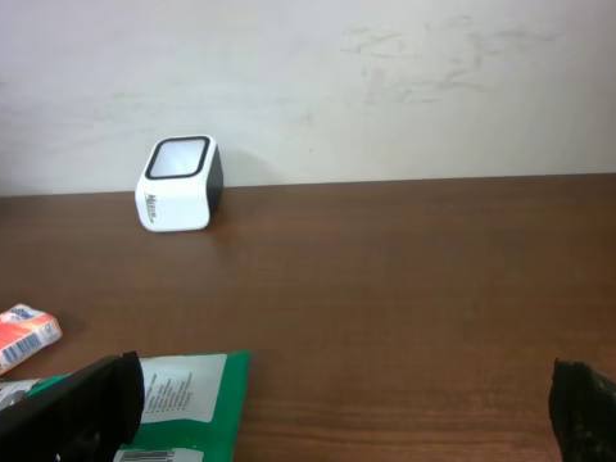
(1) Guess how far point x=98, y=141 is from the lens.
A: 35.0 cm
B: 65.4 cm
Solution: B
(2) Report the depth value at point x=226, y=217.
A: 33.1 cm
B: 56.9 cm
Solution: B
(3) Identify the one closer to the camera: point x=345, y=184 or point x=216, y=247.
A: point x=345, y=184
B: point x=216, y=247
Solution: B
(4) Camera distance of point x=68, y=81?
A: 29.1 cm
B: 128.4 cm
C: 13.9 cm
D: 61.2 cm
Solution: D
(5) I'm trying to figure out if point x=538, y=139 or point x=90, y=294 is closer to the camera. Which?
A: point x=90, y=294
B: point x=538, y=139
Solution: A
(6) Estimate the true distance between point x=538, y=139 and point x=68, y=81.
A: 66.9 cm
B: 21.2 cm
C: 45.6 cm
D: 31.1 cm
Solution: A
